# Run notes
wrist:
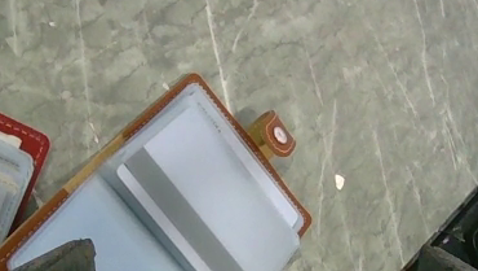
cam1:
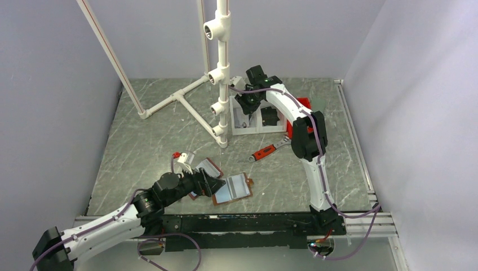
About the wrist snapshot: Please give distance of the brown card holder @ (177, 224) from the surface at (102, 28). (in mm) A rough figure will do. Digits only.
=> 99
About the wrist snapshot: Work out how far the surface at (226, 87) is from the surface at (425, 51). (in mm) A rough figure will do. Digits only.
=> 228
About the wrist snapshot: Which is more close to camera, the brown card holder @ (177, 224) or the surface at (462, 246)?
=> brown card holder @ (177, 224)
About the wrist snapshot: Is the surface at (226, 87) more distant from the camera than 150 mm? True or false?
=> True.
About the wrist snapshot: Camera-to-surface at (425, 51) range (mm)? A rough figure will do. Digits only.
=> 462
